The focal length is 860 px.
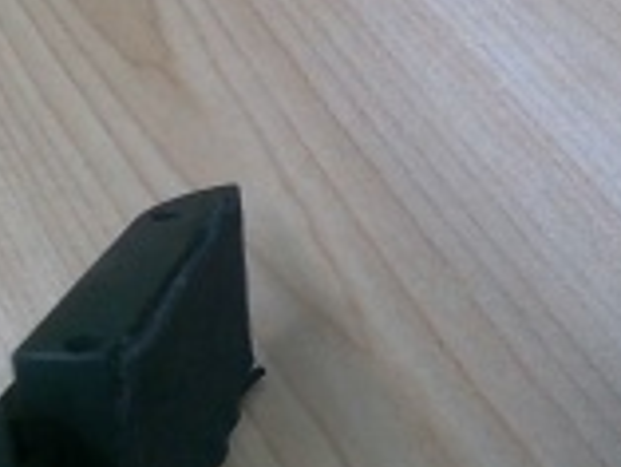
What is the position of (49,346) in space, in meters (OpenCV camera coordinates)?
(-0.018, 0.008, 0.065)

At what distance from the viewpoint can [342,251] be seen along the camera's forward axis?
11.4 cm

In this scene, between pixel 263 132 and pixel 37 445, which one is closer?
pixel 37 445

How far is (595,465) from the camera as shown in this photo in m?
0.097

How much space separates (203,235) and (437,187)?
0.147 feet

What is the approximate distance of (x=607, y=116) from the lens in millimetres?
117

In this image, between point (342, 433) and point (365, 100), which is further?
point (365, 100)

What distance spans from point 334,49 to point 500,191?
0.113 ft

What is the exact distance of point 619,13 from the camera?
12.5cm

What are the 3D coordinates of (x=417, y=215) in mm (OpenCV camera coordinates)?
(14, -2, 114)

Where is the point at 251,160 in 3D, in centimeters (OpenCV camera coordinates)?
(-0.8, -1.0, 12.2)

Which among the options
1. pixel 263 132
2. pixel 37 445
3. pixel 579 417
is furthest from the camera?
pixel 263 132

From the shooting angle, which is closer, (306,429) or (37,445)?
(37,445)

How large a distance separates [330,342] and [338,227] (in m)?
0.016

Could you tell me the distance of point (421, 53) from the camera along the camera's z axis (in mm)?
126

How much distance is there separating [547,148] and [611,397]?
36mm

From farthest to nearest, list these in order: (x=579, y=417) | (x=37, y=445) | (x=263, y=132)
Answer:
(x=263, y=132)
(x=579, y=417)
(x=37, y=445)

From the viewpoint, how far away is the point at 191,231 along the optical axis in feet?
0.264

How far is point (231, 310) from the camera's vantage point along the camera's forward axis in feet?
0.283

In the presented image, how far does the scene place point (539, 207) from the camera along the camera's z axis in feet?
0.368

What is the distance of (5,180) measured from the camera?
126 millimetres

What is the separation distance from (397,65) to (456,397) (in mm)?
51

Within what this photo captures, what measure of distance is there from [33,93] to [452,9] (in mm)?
64
